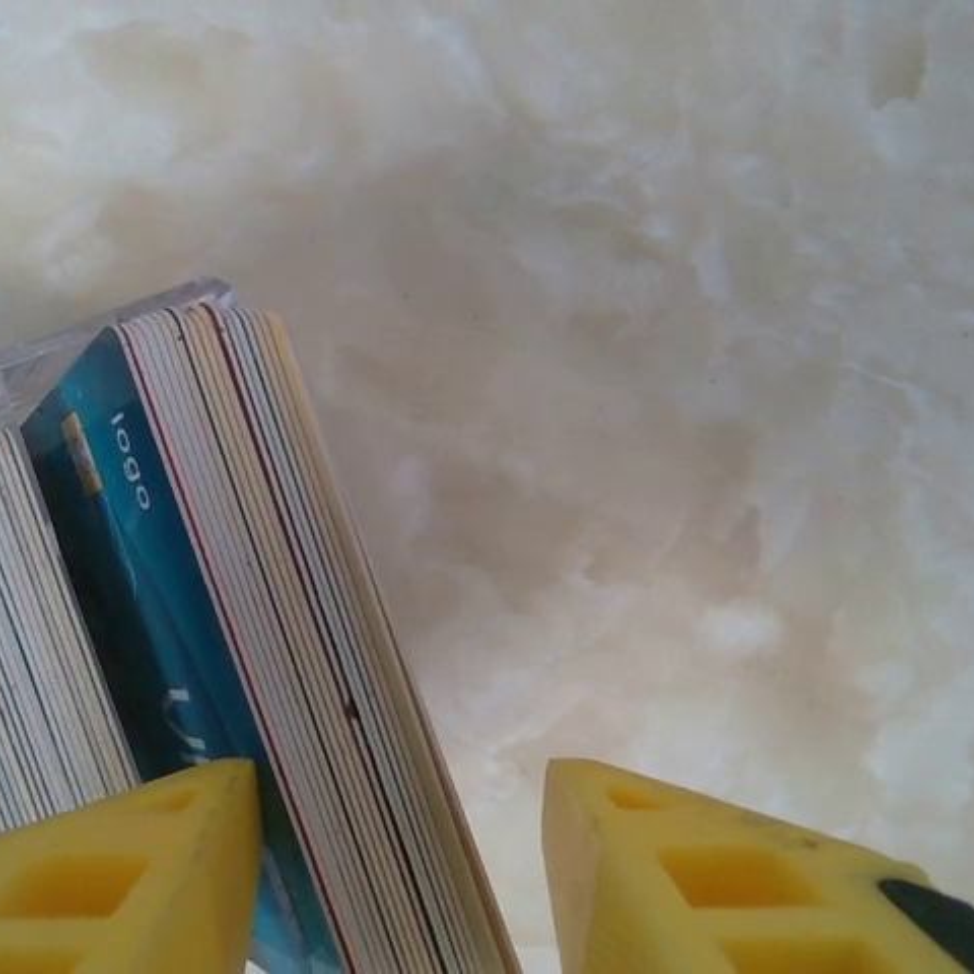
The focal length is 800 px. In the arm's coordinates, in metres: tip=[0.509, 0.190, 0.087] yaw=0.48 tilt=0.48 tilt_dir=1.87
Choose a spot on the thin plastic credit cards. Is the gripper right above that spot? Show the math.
Thin plastic credit cards: at (291, 650)
Where the gripper would land: (405, 797)
Gap right in the image: about -0.014 m
Gap up in the image: about 0.019 m
Image right, in the arm's axes = (cos(yaw), sin(yaw)) = (cos(0.48), sin(0.48)) = (0.887, 0.462)
Image up, in the arm's axes = (-sin(yaw), cos(yaw)) = (-0.462, 0.887)
Move = gap right * image right + gap up * image up = -0.014 * (0.887, 0.462) + 0.019 * (-0.462, 0.887) = (-0.021, 0.010) m
Target = tip + move = (0.509, 0.190) + (-0.021, 0.010) = (0.488, 0.200) m
Length of the move = sqrt((-0.021)^2 + 0.010^2) = 0.023 m
Lined up (within 0.02 m)? 0.023 >= 0.02, so no
